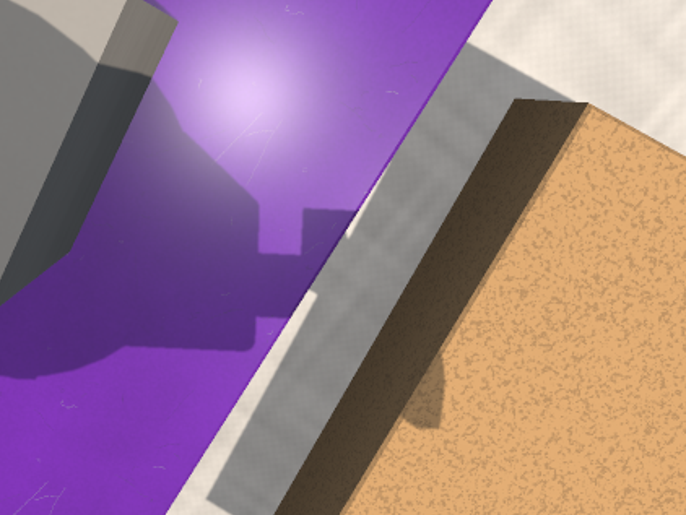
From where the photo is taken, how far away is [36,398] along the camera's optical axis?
15.0 centimetres

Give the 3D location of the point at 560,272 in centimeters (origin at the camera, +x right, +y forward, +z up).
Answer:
(4.2, 14.2, -0.3)

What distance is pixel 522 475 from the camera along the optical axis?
152 millimetres

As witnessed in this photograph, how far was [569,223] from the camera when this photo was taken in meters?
0.140

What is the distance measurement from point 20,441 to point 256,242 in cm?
6.9

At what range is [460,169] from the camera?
0.596 ft

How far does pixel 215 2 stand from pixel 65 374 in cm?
8.3

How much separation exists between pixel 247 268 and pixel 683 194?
8.5 centimetres

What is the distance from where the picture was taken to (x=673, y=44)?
0.179 m

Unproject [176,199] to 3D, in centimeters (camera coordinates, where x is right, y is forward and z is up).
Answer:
(-3.4, 14.2, 1.2)

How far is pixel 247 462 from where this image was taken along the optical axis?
0.644 feet

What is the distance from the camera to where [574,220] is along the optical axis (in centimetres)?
14.0

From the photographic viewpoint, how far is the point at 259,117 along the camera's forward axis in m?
0.140
